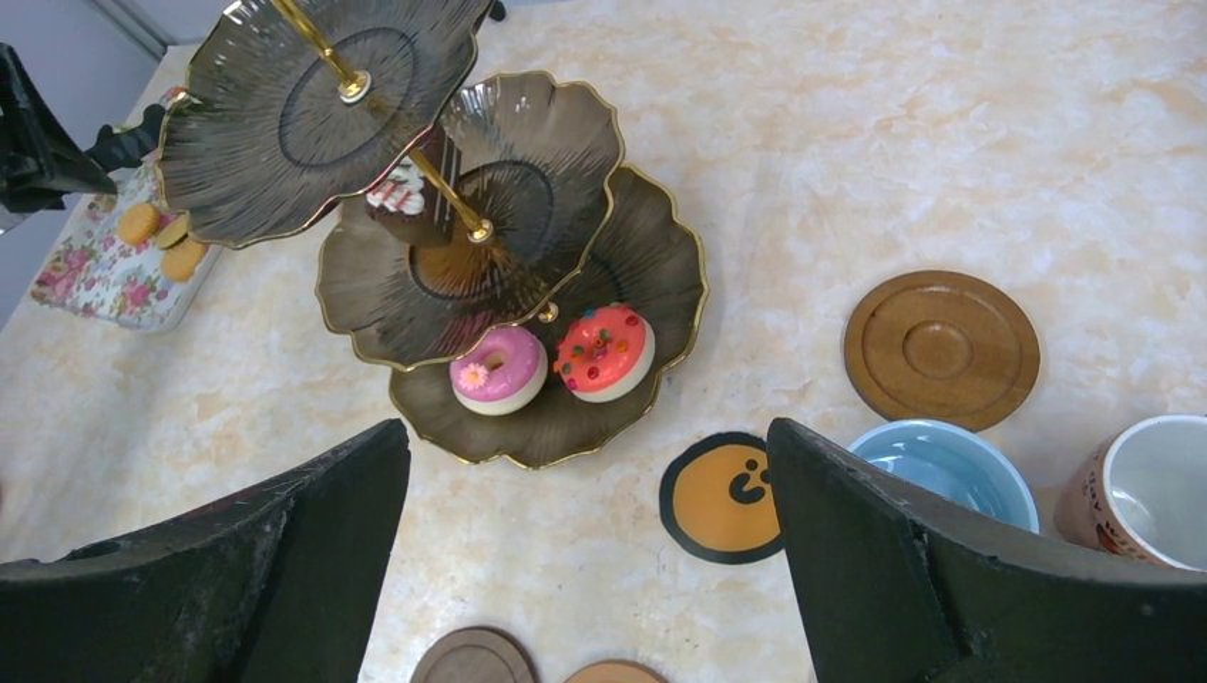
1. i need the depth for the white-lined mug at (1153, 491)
310 mm.
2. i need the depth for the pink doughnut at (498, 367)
421 mm.
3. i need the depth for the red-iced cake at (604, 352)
401 mm.
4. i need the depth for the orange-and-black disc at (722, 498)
388 mm.
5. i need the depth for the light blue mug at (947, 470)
332 mm.
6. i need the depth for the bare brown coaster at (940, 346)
385 mm.
